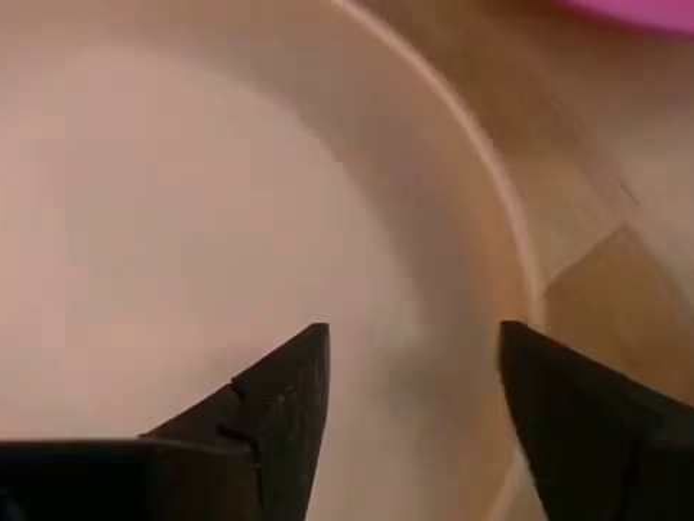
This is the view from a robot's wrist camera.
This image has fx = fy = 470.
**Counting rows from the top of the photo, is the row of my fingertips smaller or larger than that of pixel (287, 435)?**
The row number is smaller for the fingertips.

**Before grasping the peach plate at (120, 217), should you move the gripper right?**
No.

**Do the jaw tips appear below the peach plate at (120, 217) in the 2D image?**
Yes.

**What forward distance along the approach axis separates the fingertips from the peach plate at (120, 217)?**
1.2in from the fingertips.

